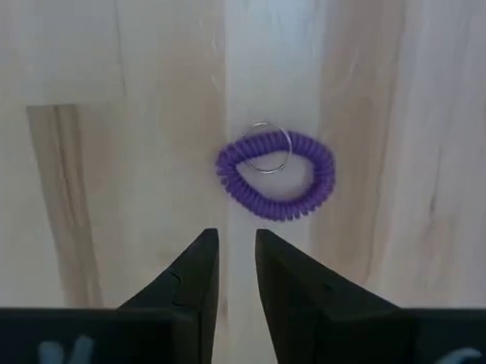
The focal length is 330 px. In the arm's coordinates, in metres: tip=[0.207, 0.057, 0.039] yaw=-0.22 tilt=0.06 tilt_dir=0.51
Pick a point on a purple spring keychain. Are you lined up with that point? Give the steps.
Purple spring keychain: at (255, 146)
Spot straight below the gripper: (225, 189)
Error right in the picture ≈ 0.015 m
Error up in the picture ≈ 0.022 m
Picture right, in the arm's axes = (cos(yaw), sin(yaw)) = (cos(-0.22), sin(-0.22)) = (0.976, -0.218)
Picture up, in the arm's axes = (-sin(yaw), cos(yaw)) = (0.218, 0.976)
Move = error right · picture right + error up · picture up = 0.015 · (0.976, -0.218) + 0.022 · (0.218, 0.976) = (0.019, 0.018) m
Target = tip + move = (0.207, 0.057) + (0.019, 0.018) = (0.226, 0.075) m
Length of the move = √(0.019² + 0.018²) = 0.026 m
Lined up (within 0.02 m)? 0.026 ≥ 0.02, so no
